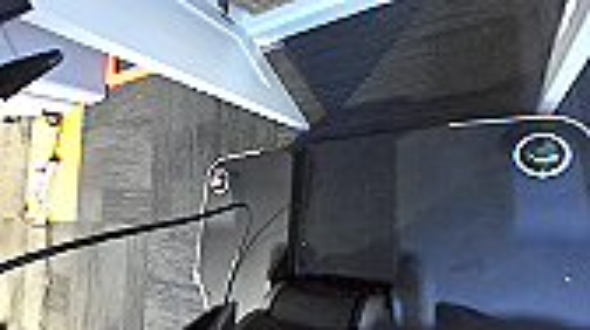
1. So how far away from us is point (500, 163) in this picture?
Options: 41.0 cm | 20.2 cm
41.0 cm
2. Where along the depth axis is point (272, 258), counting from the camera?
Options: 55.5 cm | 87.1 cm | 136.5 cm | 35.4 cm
55.5 cm
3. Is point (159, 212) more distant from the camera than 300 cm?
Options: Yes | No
No
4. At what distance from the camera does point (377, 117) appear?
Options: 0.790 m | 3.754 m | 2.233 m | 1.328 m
0.790 m
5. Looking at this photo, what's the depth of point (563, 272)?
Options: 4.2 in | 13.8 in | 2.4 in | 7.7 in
13.8 in
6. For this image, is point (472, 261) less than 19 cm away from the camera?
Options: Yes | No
No
